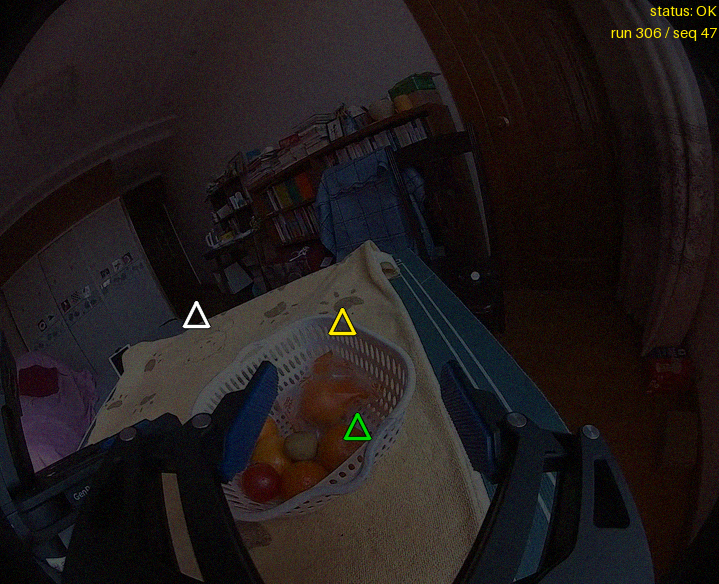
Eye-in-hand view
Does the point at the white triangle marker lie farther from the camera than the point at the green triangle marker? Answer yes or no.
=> Yes
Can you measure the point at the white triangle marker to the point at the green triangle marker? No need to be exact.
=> 3.8 m
